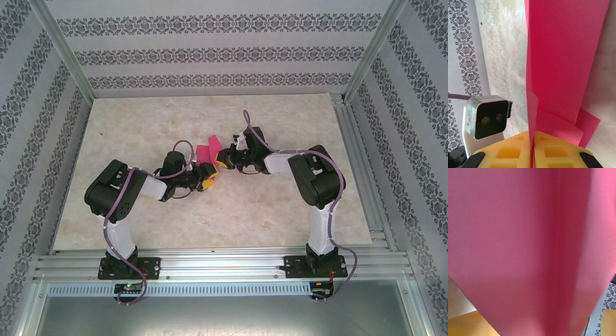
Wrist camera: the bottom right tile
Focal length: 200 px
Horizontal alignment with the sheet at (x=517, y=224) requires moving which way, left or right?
Left.
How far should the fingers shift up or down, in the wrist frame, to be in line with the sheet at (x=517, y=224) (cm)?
Up: 5.1 cm.
